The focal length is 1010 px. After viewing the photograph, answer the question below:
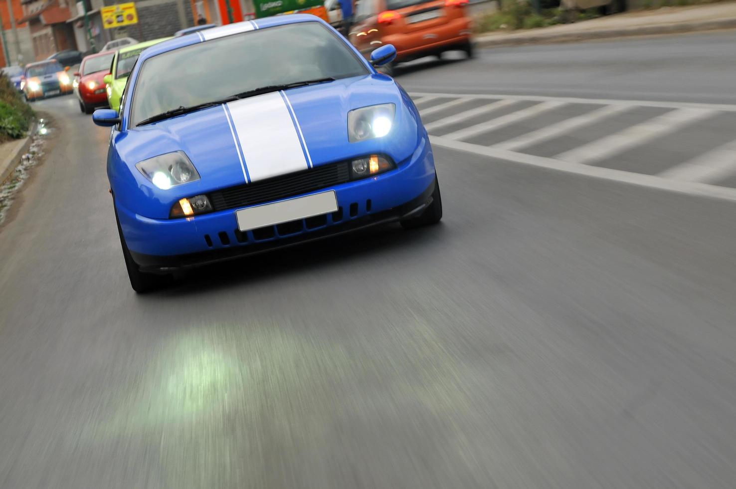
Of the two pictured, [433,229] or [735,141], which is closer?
[433,229]

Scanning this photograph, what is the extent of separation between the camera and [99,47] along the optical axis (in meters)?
75.9

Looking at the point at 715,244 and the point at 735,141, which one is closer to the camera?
the point at 715,244

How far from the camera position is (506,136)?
9.61 metres

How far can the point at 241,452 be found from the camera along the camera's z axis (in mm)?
3227

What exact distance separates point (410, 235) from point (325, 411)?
2.62 metres

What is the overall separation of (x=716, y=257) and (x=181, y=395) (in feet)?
8.23

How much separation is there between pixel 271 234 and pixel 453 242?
1052 mm

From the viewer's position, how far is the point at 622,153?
7633 mm

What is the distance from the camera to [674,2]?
68.1ft

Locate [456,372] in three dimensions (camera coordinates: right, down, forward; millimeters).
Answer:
(317, 462, 3627)

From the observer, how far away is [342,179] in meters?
5.34

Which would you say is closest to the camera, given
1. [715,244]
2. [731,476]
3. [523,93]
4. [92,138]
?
[731,476]

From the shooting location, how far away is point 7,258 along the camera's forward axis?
7.82m

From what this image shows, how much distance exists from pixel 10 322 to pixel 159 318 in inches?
40.6

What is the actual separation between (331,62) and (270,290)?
1956 mm

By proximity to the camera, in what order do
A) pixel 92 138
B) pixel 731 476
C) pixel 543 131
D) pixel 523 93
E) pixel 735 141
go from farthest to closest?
pixel 92 138 → pixel 523 93 → pixel 543 131 → pixel 735 141 → pixel 731 476

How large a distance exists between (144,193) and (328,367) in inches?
77.5

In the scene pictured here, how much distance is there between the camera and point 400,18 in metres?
19.3

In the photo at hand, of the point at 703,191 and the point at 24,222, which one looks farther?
the point at 24,222

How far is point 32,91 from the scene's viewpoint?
145ft

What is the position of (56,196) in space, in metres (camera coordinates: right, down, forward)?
(-3.57, -0.55, 11.58)

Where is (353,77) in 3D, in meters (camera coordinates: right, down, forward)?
(-0.09, -1.07, 6.43)
